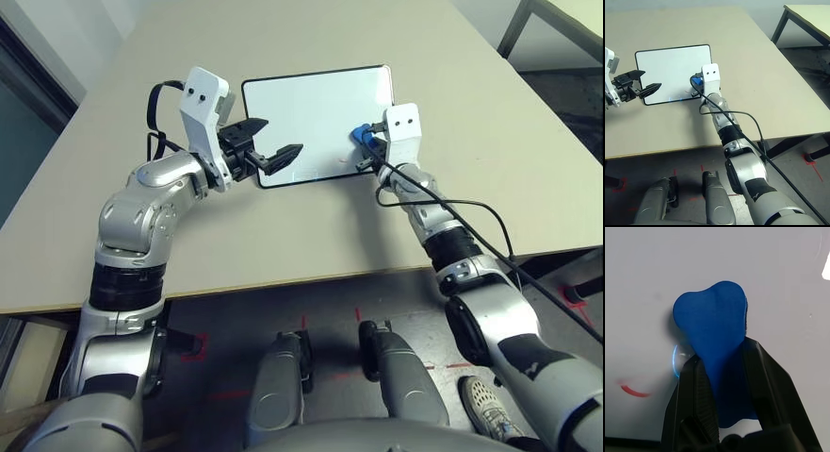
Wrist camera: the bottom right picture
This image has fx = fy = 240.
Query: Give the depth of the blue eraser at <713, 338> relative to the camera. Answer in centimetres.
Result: 13.2 cm
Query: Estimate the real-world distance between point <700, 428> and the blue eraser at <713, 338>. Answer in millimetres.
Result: 53 mm
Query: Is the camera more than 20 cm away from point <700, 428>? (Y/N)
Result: N
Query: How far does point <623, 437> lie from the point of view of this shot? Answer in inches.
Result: 6.5 in
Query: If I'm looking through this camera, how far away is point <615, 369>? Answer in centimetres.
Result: 16.3 cm
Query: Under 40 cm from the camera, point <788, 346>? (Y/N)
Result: Y
